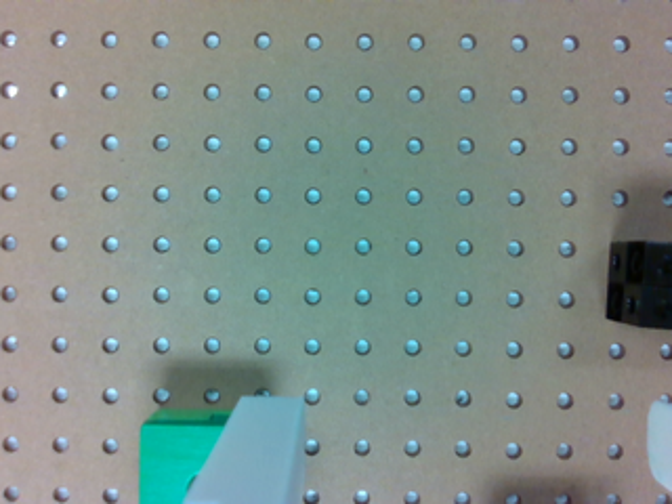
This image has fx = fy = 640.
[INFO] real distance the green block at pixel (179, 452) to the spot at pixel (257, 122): 15.7 centimetres.
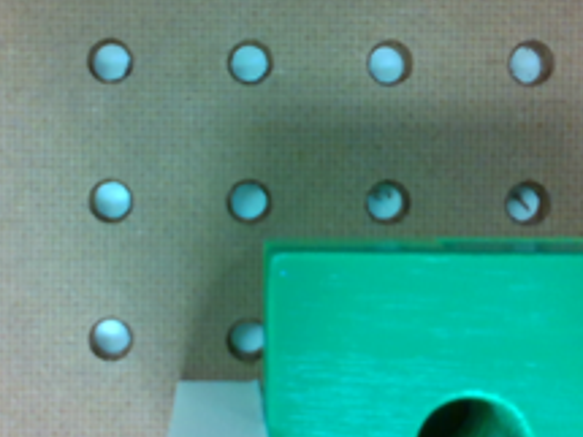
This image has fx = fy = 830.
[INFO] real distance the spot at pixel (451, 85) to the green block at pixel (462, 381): 5.6 centimetres.
